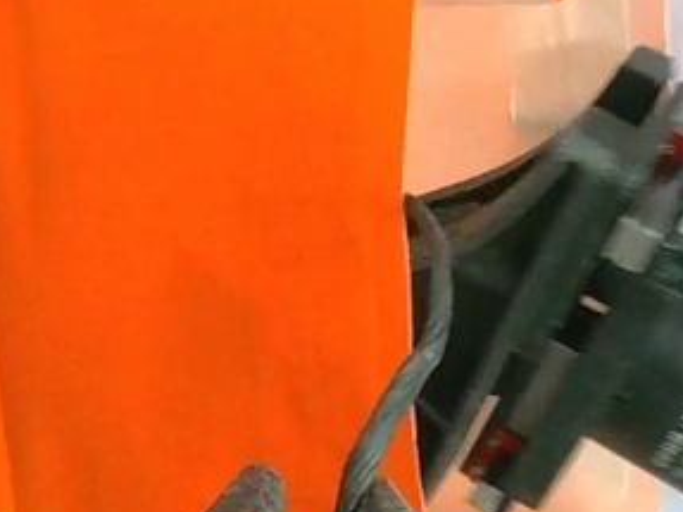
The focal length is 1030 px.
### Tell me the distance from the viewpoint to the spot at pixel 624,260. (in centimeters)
19.7

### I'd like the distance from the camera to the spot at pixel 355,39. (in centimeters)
23.6

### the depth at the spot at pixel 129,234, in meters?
0.301

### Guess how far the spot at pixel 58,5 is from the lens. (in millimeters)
306

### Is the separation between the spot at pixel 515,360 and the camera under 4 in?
No.

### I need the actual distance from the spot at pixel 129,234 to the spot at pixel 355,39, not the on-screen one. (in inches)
4.0

